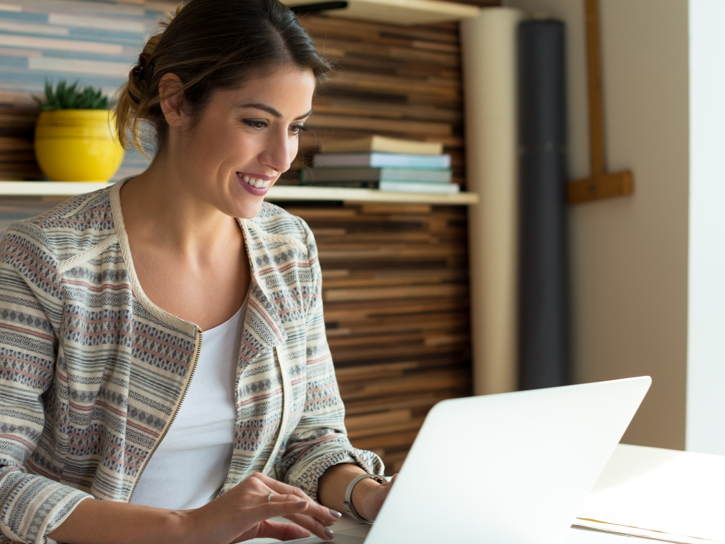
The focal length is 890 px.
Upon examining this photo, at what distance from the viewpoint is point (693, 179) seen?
90.7 inches

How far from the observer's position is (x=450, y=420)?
0.83m

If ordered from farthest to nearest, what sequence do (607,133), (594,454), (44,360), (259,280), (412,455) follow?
(607,133) > (259,280) > (44,360) > (594,454) > (412,455)

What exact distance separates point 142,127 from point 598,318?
163 centimetres

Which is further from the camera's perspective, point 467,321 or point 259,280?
point 467,321

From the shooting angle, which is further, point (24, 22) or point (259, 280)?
point (24, 22)

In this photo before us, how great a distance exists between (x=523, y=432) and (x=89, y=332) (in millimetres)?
644

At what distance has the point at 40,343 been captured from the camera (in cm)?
118

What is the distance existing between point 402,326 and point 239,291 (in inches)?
57.1

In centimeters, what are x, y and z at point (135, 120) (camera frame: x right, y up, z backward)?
(-37, 25, -145)

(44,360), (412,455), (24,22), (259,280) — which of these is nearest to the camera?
(412,455)

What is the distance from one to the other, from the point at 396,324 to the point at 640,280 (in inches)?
29.8

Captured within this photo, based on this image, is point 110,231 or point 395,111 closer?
point 110,231

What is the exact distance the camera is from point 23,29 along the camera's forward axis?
2.16 m

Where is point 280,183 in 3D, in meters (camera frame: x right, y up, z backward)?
(-0.23, 0.25, -2.49)

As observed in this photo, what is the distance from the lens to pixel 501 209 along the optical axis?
8.89ft

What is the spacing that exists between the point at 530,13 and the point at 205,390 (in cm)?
198

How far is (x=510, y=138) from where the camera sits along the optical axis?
2.71 m

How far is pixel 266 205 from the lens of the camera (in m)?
1.59

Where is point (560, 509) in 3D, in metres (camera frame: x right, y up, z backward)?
(0.22, -0.27, -1.01)

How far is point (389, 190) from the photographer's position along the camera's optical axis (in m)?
2.50

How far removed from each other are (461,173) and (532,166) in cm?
33

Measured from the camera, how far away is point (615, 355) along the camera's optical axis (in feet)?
8.54
